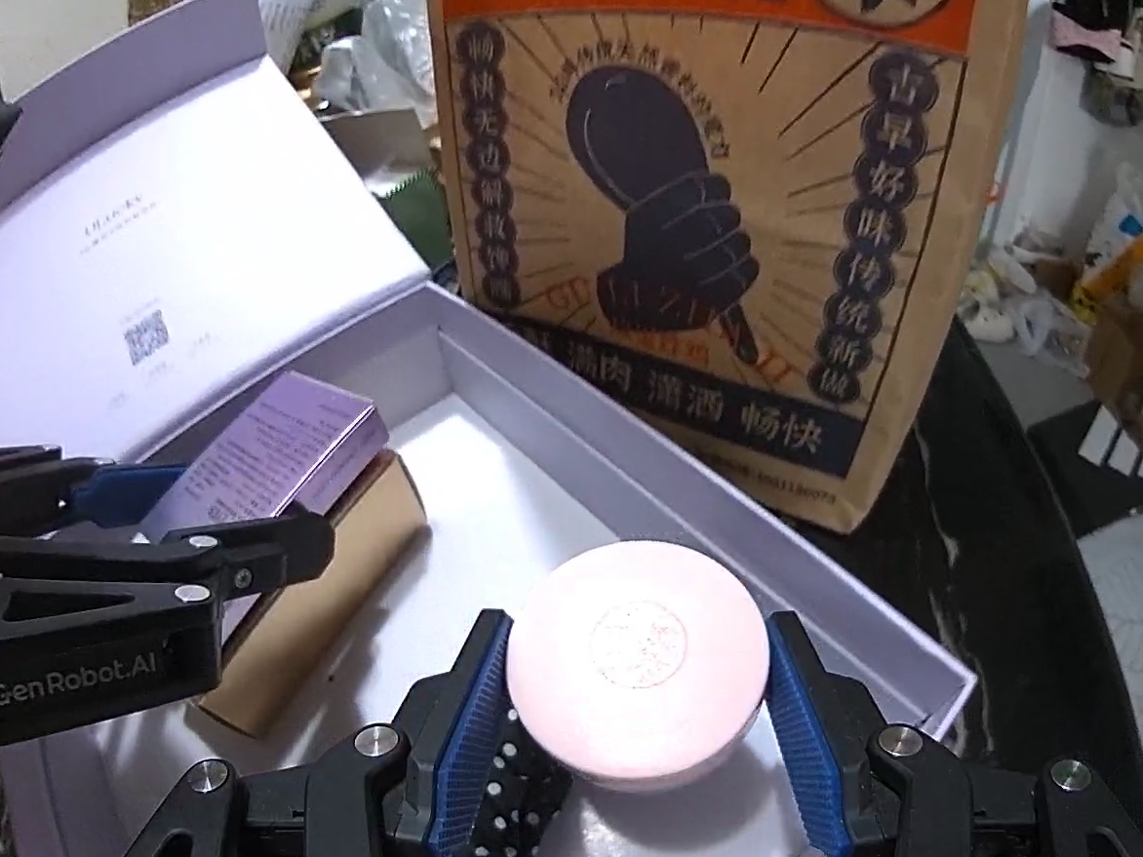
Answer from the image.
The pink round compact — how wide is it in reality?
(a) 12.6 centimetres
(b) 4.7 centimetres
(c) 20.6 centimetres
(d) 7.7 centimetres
b

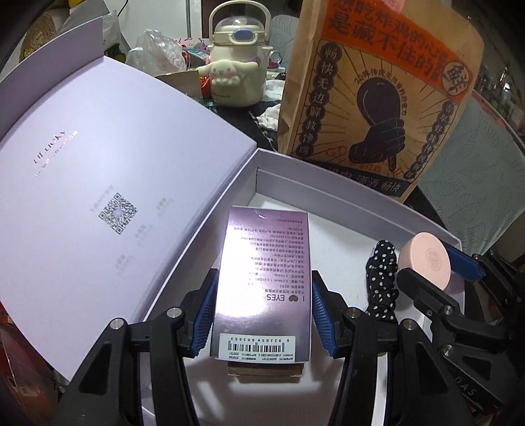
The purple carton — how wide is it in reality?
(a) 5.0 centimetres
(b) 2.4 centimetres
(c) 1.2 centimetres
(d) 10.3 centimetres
a

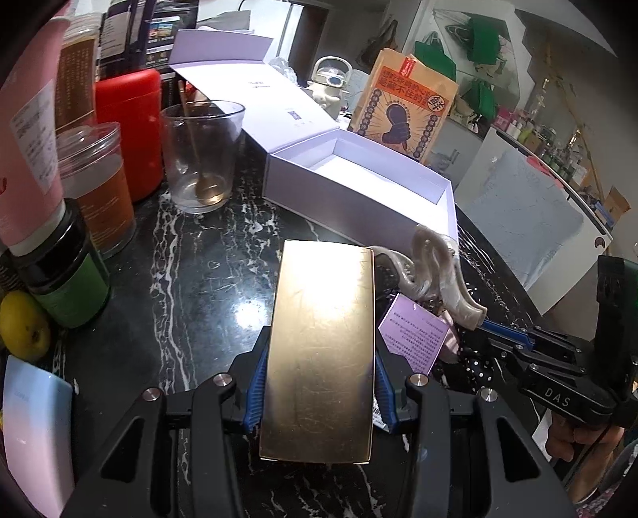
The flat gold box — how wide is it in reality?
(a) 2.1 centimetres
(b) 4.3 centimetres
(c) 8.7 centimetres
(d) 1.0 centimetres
b

